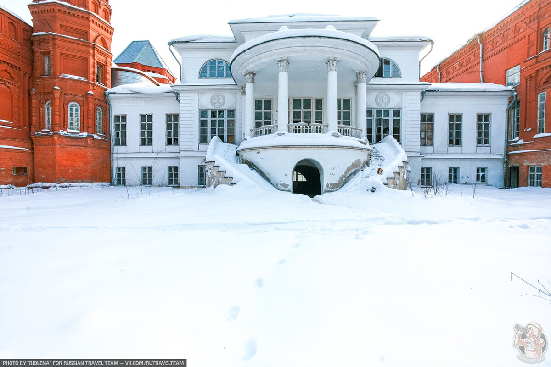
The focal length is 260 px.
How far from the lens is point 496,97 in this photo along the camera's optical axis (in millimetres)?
15828

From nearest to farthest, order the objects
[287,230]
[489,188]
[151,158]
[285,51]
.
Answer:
[287,230] < [285,51] < [489,188] < [151,158]

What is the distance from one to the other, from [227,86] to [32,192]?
36.6 ft

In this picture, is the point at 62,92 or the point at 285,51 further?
the point at 62,92

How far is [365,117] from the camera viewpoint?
12445 mm

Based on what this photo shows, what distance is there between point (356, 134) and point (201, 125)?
9.14 meters

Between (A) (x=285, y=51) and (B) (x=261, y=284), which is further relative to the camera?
(A) (x=285, y=51)

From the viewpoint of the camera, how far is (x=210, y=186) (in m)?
10.5

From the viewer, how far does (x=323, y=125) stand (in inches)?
429

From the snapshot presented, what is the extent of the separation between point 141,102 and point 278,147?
37.7ft

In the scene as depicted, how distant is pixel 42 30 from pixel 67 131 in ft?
20.4

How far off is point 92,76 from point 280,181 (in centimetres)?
1466

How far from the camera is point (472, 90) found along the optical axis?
15727 millimetres

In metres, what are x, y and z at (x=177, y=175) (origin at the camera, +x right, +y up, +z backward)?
(-6.20, 0.48, -16.52)

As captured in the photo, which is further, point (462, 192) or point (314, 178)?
point (314, 178)

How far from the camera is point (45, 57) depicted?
621 inches

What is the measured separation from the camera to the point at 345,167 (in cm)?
1052

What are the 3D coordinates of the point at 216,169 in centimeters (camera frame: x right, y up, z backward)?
(-232, 53, -1021)

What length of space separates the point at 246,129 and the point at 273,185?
131 inches

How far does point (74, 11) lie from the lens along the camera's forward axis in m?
15.8

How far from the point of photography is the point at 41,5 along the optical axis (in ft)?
50.9

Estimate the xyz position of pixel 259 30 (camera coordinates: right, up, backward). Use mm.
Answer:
(-846, 8152, -13945)

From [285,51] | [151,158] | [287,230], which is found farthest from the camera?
[151,158]
